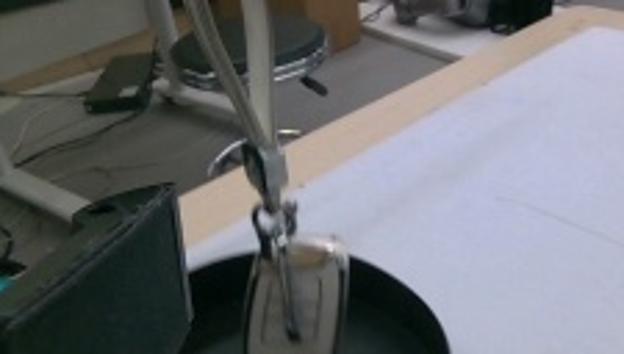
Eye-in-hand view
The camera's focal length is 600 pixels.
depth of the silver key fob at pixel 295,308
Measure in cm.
~26.0 cm

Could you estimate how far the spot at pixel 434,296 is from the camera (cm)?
~30.2 cm

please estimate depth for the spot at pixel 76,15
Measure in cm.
~177.1 cm

